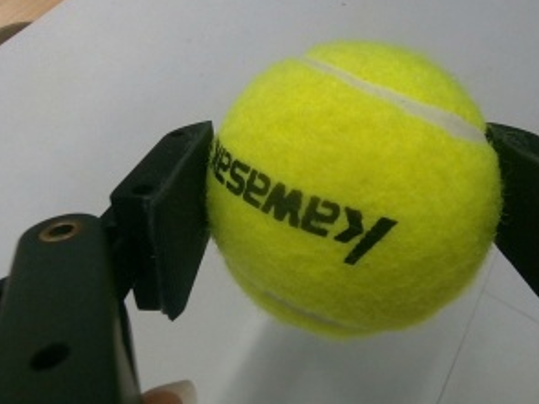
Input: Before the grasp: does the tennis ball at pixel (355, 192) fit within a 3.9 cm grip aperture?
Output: No.
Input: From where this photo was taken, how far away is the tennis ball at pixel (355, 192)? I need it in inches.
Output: 3.1
